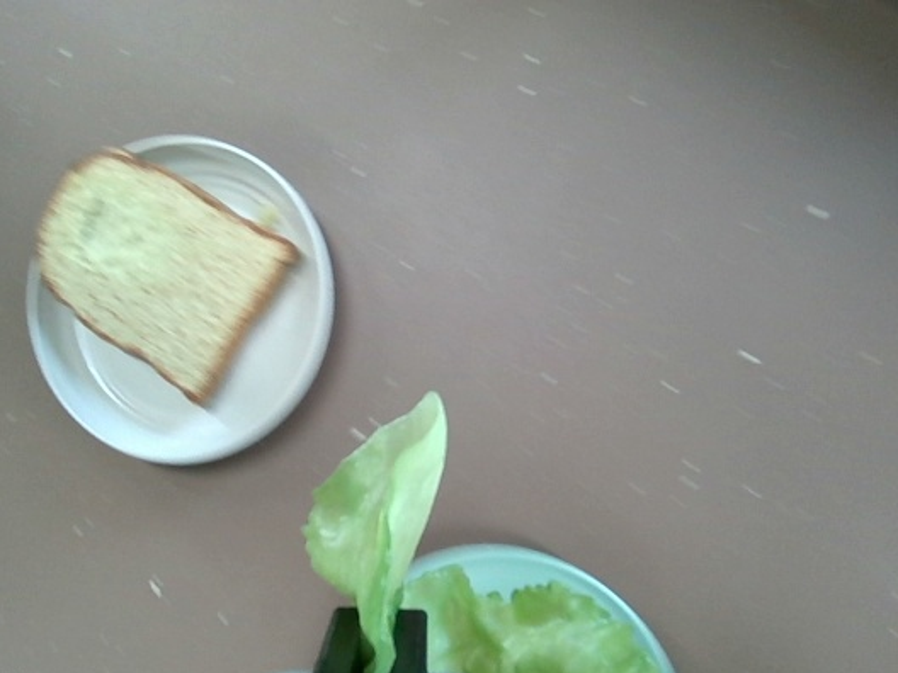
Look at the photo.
the bread breadth (cm):
14.2
measured distance the plate near [118, 398] to the bread near [155, 264] (cm):
9.2
